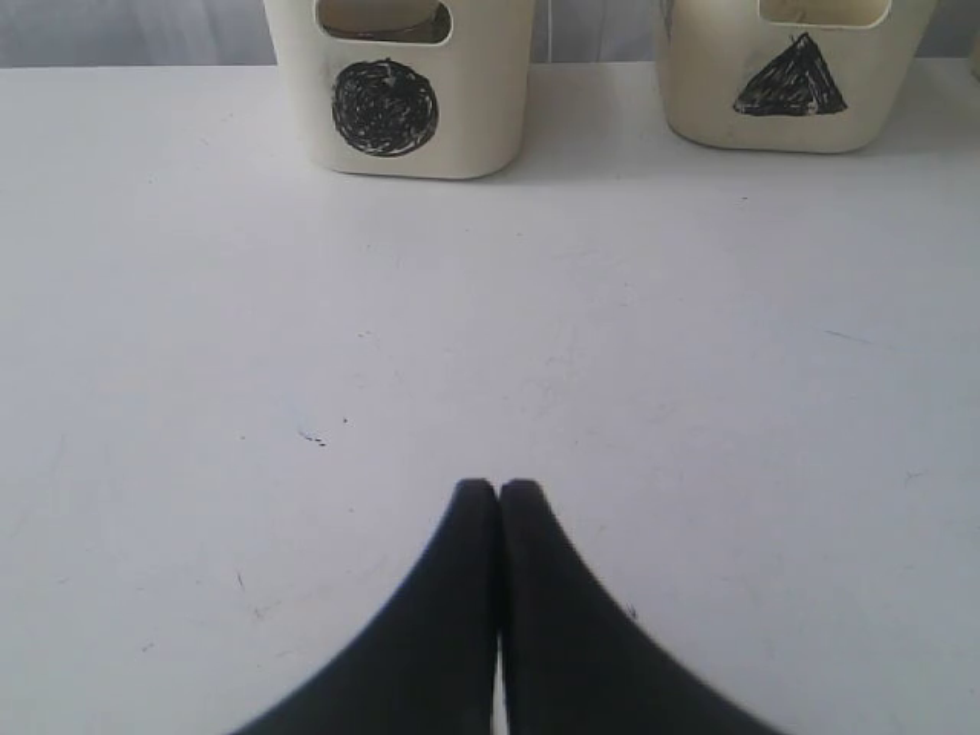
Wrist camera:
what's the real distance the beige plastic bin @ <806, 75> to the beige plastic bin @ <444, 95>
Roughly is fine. That's roughly 23cm.
